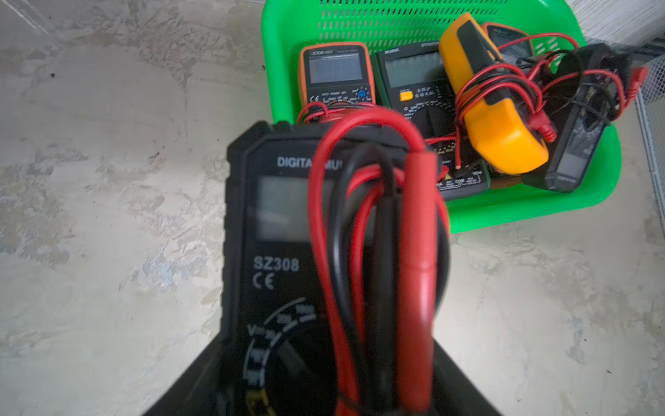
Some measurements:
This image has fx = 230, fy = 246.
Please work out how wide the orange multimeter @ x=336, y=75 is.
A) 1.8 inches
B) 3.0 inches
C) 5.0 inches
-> B) 3.0 inches
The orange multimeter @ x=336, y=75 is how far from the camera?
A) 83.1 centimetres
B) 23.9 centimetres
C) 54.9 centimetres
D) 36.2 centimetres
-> B) 23.9 centimetres
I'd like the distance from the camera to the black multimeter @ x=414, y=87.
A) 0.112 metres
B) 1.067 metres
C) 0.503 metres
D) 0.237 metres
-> D) 0.237 metres
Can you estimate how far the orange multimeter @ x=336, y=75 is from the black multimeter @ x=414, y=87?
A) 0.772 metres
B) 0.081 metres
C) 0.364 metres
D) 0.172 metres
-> B) 0.081 metres
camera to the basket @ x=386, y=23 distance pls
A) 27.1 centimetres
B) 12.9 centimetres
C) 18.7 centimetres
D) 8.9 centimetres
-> A) 27.1 centimetres
